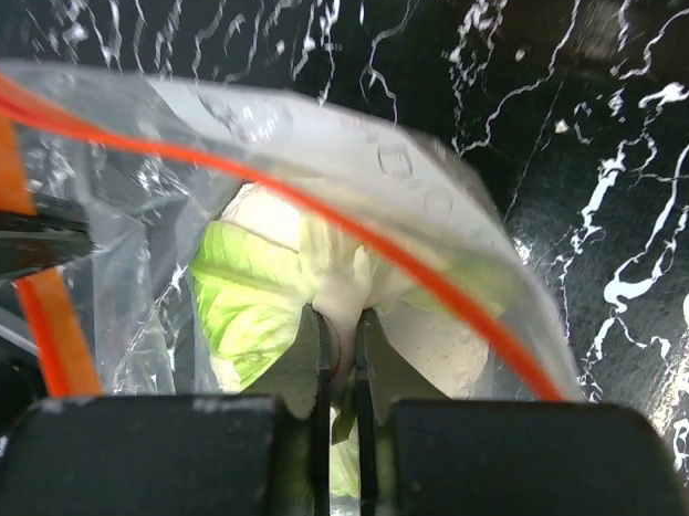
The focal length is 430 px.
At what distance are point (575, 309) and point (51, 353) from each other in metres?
0.26

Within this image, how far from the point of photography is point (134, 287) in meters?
0.36

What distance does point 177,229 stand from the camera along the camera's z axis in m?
0.34

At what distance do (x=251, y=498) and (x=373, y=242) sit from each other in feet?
0.37

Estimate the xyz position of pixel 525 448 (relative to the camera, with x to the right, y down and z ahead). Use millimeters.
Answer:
(13, 14, 31)

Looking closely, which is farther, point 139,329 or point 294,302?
point 139,329

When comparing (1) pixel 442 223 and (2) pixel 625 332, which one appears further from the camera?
(2) pixel 625 332

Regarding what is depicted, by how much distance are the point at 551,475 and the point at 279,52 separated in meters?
0.32

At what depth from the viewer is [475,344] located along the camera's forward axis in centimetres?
14.6

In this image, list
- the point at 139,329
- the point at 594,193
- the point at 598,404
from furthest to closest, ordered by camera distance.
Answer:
the point at 139,329
the point at 594,193
the point at 598,404

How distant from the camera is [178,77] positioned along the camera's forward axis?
323 mm

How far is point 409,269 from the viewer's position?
144 mm

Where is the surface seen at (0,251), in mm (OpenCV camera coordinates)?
(-98, -2, 123)

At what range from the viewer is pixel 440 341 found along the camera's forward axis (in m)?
0.14

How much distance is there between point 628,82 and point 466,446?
276 mm

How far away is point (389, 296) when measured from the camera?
5.46 inches

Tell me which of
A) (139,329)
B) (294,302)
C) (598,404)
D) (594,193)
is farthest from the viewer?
(139,329)

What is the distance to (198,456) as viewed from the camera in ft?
0.10

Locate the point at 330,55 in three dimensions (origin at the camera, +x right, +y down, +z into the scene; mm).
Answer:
(-9, -134, 287)

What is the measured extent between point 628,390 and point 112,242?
0.39 meters

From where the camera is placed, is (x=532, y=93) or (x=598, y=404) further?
(x=532, y=93)

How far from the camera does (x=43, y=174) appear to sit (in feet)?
1.21

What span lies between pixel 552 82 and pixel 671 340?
0.533 feet
